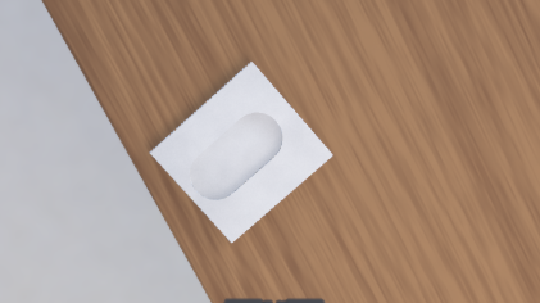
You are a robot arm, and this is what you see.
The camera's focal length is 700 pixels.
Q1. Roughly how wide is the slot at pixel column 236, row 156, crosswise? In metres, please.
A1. 0.03 m

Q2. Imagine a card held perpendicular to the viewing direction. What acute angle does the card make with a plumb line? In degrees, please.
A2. 82°

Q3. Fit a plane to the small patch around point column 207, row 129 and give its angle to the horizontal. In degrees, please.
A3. 0°

